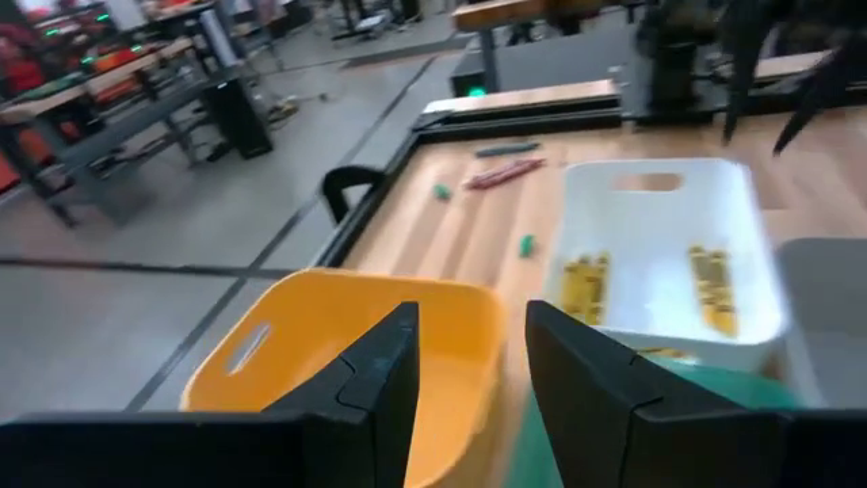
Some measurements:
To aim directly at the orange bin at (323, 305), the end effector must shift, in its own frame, down.
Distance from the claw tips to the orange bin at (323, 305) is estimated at 29.1 cm.
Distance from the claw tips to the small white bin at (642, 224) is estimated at 34.6 cm.
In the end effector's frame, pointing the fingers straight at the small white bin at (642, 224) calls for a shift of 17.9 cm right and 6.2 cm down.
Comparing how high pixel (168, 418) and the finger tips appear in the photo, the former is lower.
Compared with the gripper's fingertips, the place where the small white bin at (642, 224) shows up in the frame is higher.
